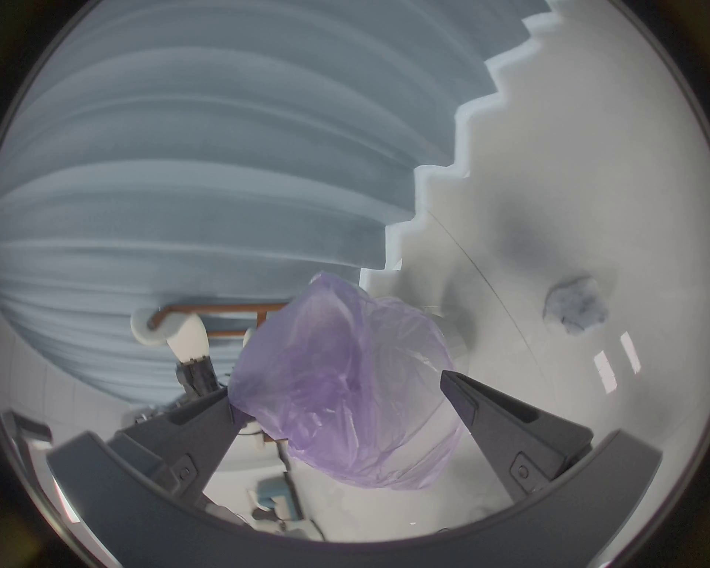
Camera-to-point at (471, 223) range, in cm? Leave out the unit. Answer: 37.1
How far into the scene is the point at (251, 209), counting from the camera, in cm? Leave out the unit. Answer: 40.1
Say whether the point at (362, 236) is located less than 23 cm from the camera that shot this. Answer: nope
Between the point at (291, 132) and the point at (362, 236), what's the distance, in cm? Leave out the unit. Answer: 32.4
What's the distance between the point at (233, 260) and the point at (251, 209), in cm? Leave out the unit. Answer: 20.1
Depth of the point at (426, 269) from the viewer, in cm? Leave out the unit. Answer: 48.5
